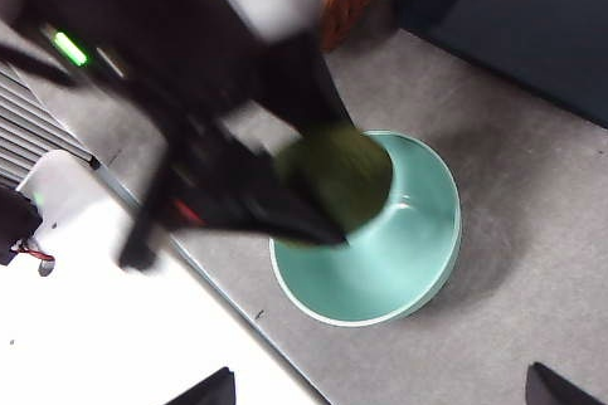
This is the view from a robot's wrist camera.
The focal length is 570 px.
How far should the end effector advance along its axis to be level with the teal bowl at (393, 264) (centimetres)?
23.5
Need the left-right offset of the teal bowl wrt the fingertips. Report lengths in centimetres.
0.8 right
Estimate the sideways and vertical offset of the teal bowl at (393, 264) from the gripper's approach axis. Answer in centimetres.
0.8 right, 7.1 down
